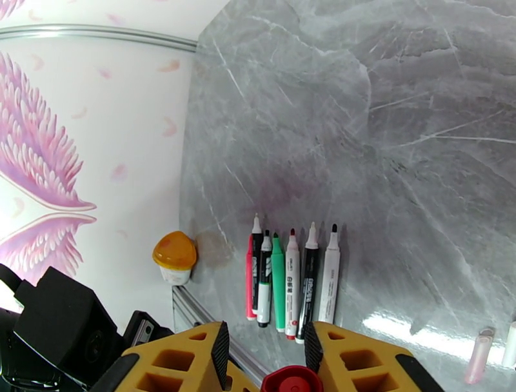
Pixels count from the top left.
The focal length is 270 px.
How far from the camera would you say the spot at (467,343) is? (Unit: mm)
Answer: 133 millimeters.
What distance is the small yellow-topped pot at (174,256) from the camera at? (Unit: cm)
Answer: 53.3 centimeters.
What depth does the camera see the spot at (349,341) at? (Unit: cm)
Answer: 7.1 centimeters.
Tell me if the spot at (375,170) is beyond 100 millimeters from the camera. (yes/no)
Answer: Yes.
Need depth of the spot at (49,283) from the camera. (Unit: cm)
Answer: 8.4 centimeters.
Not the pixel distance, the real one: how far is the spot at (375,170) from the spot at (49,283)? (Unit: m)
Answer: 0.245 meters.
